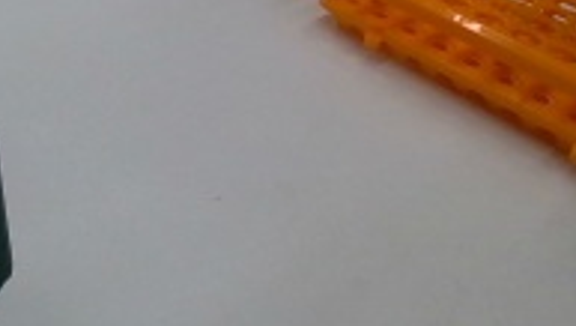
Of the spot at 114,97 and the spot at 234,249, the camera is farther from the spot at 114,97.
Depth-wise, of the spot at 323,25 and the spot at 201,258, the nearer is the spot at 201,258.
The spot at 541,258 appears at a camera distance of 0.305 m.
